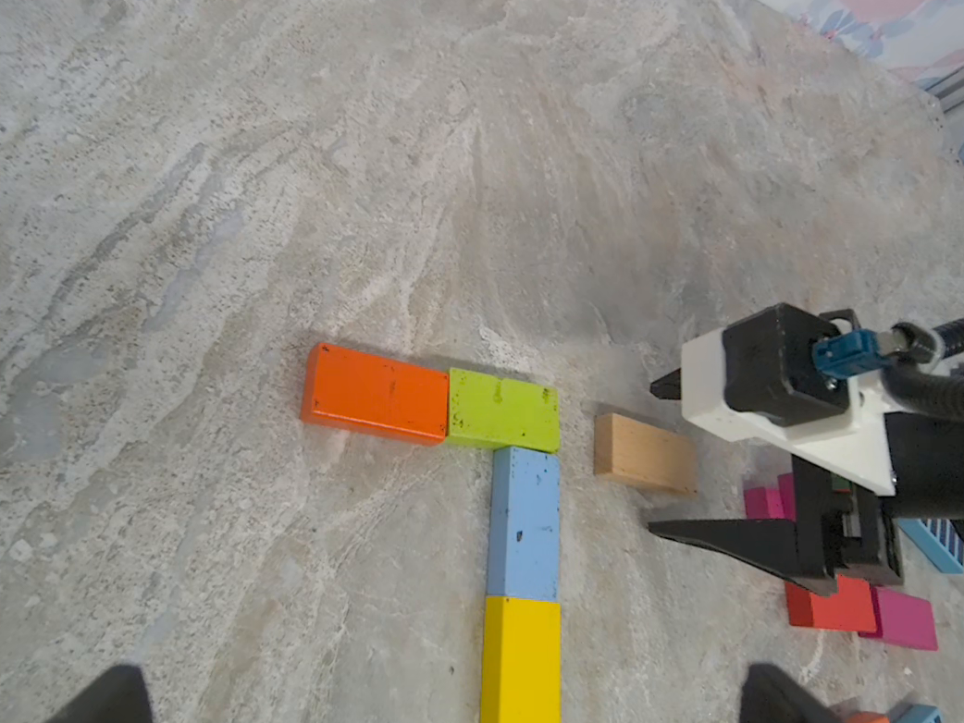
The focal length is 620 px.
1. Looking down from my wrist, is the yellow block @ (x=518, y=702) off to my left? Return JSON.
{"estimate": false}
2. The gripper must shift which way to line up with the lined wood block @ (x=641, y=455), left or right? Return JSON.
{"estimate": "right"}
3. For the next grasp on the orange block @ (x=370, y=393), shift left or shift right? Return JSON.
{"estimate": "left"}
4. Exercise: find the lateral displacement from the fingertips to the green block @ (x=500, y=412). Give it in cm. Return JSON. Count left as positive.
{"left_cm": -2.5}
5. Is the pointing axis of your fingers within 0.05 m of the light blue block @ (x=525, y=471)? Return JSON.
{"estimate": false}
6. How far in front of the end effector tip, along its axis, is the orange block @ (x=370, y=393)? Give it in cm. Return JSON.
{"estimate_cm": 15.8}
